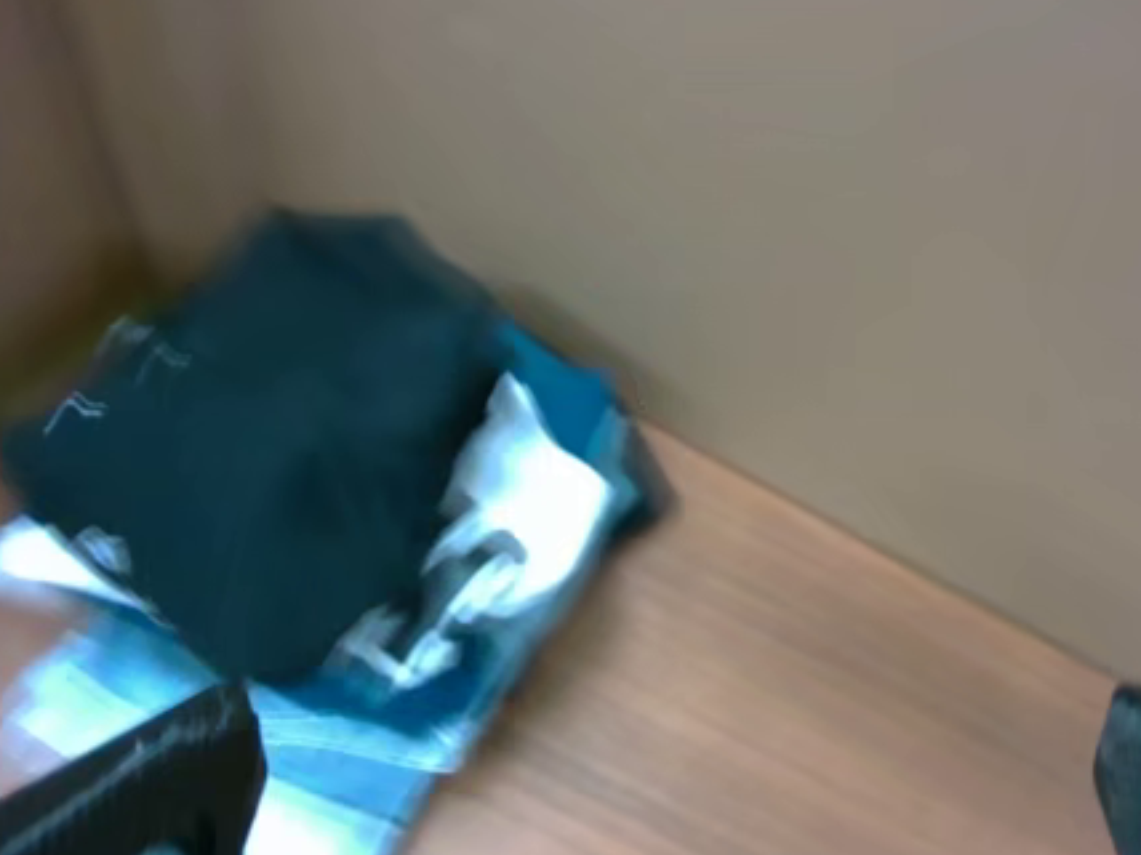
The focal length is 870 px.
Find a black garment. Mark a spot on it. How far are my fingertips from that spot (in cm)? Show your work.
Where the fingertips would meet: pixel (678, 729), depth ≈ 9.5 cm
Black garment: pixel (249, 451), depth ≈ 35.4 cm
Ahead = object depth - fingertip depth = 35.4 - 9.5 = 25.9 cm
Right of the fingertips ≈ -17.9 cm
Down from the fingertips ≈ -2.2 cm
Straight-line distance = √(ahead² + right² + down²) = √(25.9² + (-17.9)² + (-2.2)²) = 31.6 cm
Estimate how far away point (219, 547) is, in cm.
33.6
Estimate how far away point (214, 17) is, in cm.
57.1
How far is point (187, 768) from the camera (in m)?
0.081
